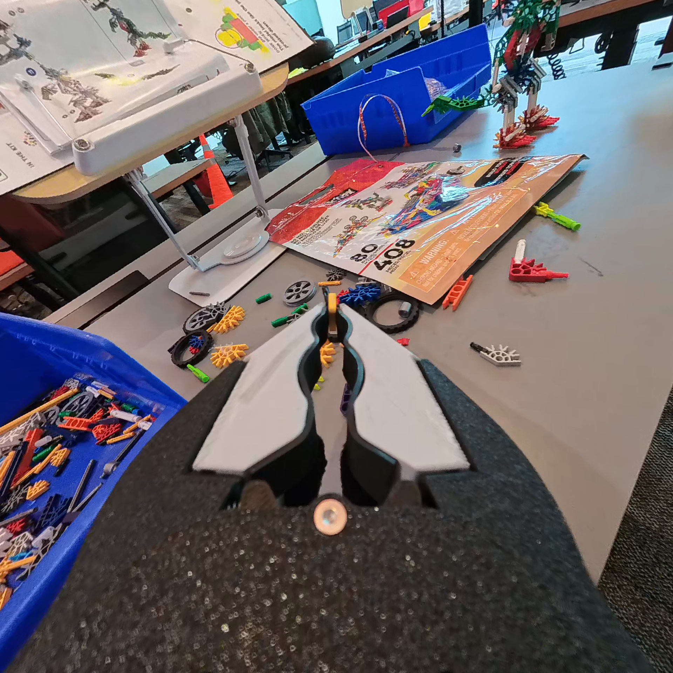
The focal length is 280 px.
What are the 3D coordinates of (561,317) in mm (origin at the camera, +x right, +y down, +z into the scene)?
(149, -13, 187)

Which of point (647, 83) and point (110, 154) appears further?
point (647, 83)

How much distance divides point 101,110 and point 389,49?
2.737 m

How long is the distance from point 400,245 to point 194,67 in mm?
279

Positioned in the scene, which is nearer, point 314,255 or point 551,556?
point 551,556

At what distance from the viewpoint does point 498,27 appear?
3.765m

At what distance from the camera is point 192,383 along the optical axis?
0.868 feet

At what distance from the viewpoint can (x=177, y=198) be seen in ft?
15.303

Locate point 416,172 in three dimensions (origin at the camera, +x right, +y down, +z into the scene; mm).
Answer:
(114, -231, 399)

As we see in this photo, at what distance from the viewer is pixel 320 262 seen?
33.7 cm

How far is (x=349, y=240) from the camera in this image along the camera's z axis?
1.096 feet

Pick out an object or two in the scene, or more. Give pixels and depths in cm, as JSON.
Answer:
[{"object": "grey table", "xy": [546, 364], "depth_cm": 16.9}, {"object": "orange-red toy packaging sheet", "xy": [419, 225], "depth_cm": 29.5}, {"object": "instruction sheets", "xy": [109, 54], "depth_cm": 28.5}, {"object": "white stand", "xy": [164, 120], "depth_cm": 27.4}]

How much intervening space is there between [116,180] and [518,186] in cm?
141.9

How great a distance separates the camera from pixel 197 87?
0.284 meters

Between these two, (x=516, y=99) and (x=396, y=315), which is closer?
(x=396, y=315)

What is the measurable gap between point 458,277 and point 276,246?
10.31 inches

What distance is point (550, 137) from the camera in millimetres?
357

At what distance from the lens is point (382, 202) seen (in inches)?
14.52
